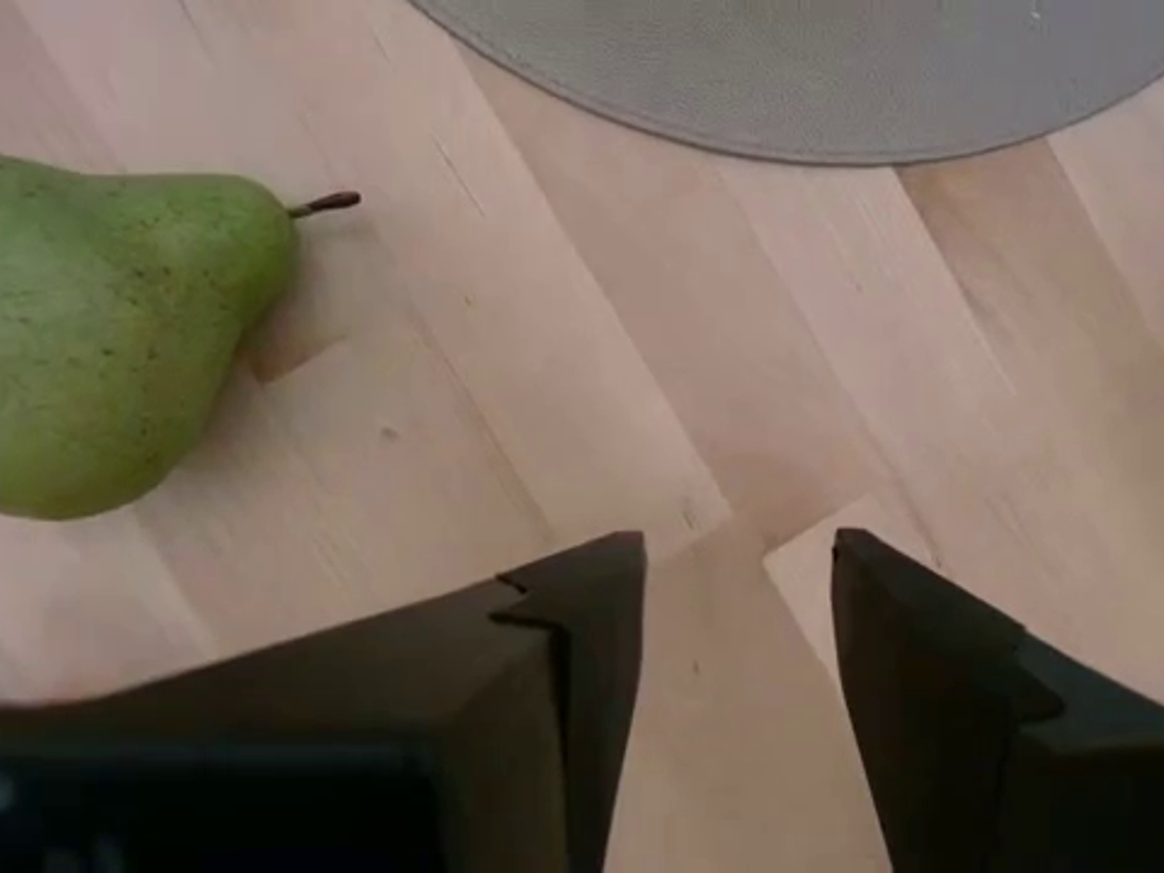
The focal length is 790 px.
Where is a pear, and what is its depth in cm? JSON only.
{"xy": [83, 287], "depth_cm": 15.0}
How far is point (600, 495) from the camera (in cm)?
21.8
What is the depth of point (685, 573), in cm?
21.2
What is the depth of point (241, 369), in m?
0.211
